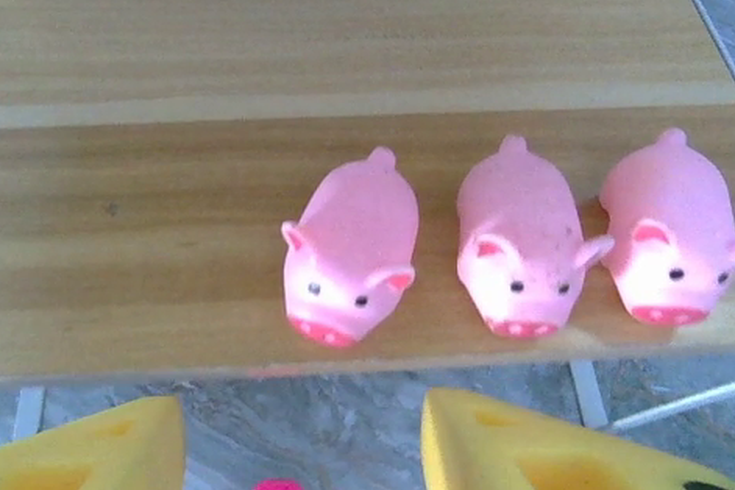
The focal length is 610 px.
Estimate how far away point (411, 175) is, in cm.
18.6
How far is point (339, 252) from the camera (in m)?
0.145
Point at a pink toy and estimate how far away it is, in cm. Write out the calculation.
Position in the image: (678, 252)
Opposite edges: (615, 167), (718, 298)
Size in pixels = √((718 − 615)² + (298 − 167)²) = 167 px
Real size ≈ 4.1 cm
Distance from the camera = focal length × real size ÷ size in pixels = 610 × 4.1 ÷ 167 = 15.0 cm
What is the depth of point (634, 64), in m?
0.208
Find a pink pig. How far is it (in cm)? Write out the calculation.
Position in the image: (348, 264)
Opposite edges: (346, 164), (356, 340)
Size in pixels = √((356 − 346)² + (340 − 164)²) = 176 px
Real size ≈ 4.5 cm
Distance from the camera = focal length × real size ÷ size in pixels = 610 × 4.5 ÷ 176 = 15.6 cm
